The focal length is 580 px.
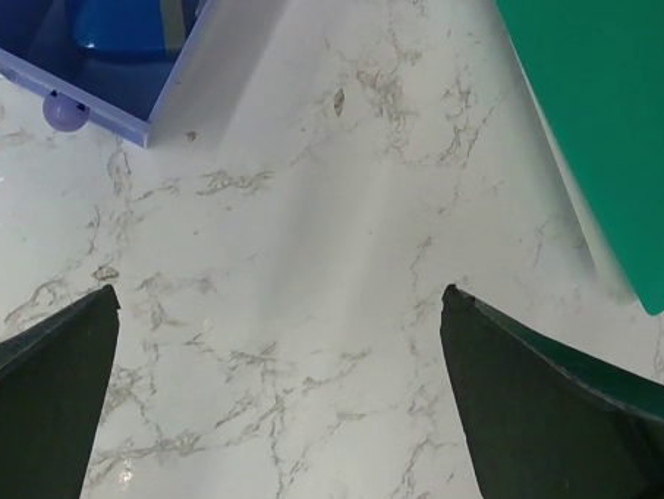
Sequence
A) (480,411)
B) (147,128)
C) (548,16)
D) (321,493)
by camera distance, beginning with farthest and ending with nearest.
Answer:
(321,493)
(548,16)
(147,128)
(480,411)

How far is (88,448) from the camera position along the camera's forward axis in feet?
0.413

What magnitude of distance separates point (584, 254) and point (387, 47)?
16.9 centimetres

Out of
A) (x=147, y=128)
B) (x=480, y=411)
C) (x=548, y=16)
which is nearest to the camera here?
(x=480, y=411)

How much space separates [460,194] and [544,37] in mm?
91

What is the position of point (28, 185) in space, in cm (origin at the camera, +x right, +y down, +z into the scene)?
(-14.9, -3.1, 26.8)

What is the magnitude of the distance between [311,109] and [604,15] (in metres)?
0.159

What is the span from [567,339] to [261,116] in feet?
0.730

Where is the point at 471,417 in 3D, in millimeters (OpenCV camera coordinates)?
(30, 37, 130)

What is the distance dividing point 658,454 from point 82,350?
0.105m

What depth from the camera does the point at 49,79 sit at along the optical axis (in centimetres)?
19.8

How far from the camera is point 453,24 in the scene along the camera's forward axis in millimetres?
321

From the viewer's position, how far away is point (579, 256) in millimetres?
352

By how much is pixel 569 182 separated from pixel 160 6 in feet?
0.729

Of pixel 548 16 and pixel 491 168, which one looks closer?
pixel 548 16

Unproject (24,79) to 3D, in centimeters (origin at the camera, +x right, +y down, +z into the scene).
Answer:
(-13.4, -7.4, 23.6)

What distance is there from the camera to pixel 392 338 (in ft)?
1.063

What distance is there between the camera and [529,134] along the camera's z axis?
338mm

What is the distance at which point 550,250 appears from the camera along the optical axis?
1.136 ft

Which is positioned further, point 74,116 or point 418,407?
point 418,407

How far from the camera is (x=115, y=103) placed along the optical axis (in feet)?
0.894

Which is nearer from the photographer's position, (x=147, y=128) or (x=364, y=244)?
(x=147, y=128)

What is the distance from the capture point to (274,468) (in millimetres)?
312
